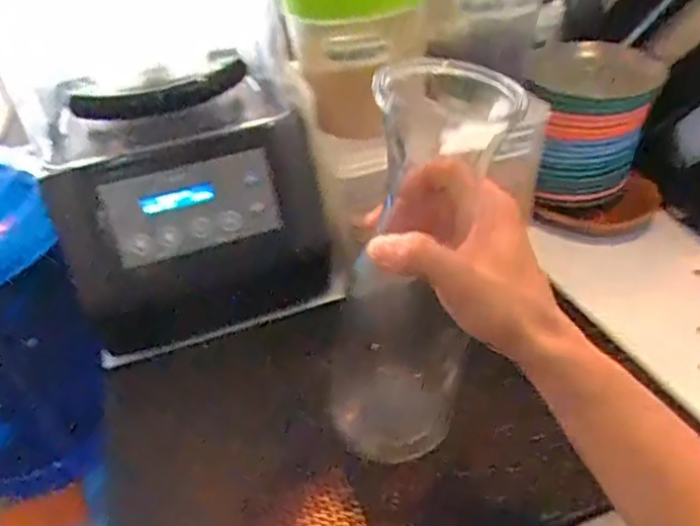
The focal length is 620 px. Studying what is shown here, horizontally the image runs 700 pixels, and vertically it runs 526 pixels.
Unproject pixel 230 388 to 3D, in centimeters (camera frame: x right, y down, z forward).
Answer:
(-12.3, 13.0, 63.9)

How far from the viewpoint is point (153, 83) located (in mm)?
594

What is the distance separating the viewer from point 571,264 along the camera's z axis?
74.1 centimetres

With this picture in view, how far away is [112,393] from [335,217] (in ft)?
0.99

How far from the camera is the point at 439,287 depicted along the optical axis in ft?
1.15

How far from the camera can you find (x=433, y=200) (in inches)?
15.27

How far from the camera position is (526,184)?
721mm

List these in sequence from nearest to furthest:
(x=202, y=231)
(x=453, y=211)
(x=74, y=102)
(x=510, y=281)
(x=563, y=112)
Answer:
(x=510, y=281) → (x=453, y=211) → (x=74, y=102) → (x=202, y=231) → (x=563, y=112)

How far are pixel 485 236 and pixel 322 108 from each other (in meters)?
0.33

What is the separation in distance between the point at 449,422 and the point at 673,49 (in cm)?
47.2

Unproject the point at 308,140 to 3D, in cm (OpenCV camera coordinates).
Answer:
(-4.0, -11.8, 59.4)

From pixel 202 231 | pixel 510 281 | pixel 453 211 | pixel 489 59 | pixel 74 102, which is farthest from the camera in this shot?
pixel 489 59

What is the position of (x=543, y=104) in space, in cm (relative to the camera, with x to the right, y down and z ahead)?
(20.2, -16.5, 64.6)

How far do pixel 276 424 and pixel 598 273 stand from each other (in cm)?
41.1

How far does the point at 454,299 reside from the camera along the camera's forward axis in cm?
35.3

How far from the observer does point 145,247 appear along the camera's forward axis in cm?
56.6

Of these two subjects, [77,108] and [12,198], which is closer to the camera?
[77,108]

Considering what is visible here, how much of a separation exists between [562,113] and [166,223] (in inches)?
16.42

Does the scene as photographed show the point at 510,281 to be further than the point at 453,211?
No

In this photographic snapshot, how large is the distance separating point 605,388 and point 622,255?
406 mm

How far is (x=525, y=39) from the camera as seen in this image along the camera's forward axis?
723 millimetres

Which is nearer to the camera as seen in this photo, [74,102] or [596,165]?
[74,102]

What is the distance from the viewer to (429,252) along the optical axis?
34.4cm
